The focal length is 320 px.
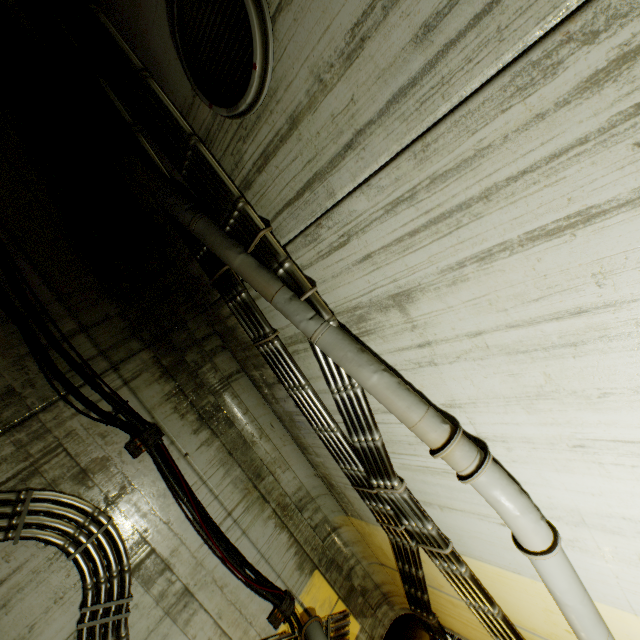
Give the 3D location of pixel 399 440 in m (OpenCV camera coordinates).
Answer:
(0.77, 1.17, 3.10)

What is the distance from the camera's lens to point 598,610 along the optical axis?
8.66 ft

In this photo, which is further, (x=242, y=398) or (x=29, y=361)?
(x=242, y=398)

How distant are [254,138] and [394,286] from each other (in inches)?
57.1

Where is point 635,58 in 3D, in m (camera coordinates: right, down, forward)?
(1.09, -0.91, 1.11)

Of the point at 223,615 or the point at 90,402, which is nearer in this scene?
the point at 90,402

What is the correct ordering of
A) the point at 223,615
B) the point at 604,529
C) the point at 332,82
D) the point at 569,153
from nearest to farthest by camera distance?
the point at 569,153 < the point at 332,82 < the point at 604,529 < the point at 223,615

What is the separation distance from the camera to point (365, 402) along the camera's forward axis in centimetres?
291

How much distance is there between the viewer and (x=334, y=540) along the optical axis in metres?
5.11

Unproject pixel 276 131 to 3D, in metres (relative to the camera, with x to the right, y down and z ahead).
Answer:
(-0.29, -1.26, 2.14)

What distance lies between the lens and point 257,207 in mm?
2629

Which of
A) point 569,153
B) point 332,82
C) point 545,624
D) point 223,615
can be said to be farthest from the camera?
point 223,615

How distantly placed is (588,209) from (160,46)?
9.77 feet

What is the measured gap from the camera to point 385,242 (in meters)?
2.08

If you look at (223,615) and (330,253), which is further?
(223,615)

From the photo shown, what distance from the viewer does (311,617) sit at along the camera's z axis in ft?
14.3

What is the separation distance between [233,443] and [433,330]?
354 cm

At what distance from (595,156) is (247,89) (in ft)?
6.21

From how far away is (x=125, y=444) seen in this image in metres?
3.81

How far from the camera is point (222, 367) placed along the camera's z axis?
459 centimetres

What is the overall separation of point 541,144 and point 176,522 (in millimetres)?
4936

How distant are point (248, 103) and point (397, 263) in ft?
4.65

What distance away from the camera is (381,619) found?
5320mm
